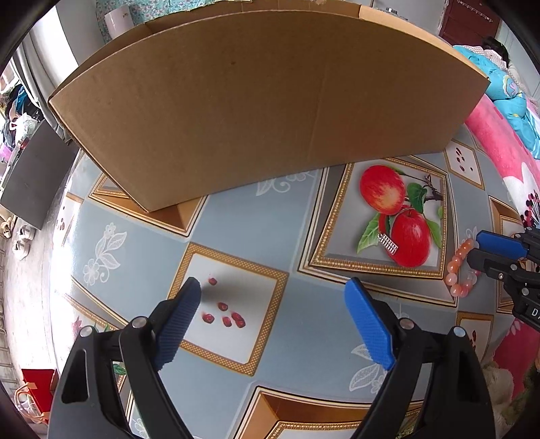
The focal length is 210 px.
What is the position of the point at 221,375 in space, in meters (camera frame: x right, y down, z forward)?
(-0.028, 0.085, 0.096)

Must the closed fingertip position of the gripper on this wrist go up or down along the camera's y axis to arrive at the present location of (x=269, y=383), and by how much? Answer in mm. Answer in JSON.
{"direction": "down", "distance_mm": 54}

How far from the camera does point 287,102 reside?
0.084 metres

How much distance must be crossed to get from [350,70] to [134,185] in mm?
134

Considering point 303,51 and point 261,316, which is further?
point 261,316

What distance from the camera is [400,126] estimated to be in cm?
11.4

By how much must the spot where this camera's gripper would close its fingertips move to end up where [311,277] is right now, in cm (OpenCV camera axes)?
(2.5, -0.5, -1.2)

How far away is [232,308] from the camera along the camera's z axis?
0.112 meters

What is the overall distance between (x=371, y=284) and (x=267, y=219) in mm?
79

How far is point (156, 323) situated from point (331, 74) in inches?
5.11

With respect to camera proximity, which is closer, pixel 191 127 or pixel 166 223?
pixel 191 127

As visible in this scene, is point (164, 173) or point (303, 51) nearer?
point (303, 51)

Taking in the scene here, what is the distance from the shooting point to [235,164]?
11.9 centimetres

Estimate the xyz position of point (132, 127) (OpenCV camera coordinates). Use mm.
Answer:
(-62, -45, 70)

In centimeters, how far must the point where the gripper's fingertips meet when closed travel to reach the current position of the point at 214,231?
4.8

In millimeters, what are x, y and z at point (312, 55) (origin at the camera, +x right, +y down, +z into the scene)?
(17, -69, 61)

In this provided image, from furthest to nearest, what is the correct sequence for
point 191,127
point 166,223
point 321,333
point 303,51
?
point 166,223 > point 321,333 > point 191,127 > point 303,51

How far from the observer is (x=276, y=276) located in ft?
0.392

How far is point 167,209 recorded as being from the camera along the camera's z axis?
0.139m

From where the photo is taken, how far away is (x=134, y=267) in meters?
0.122

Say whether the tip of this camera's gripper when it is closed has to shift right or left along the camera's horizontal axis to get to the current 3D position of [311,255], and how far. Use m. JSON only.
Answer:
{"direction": "right", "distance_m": 0.025}

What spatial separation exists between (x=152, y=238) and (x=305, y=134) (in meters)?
0.123

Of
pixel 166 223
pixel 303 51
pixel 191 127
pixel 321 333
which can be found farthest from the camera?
pixel 166 223

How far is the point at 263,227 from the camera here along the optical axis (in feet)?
0.433

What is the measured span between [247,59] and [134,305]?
0.499 feet

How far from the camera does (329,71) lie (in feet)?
0.228

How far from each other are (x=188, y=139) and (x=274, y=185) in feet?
0.231
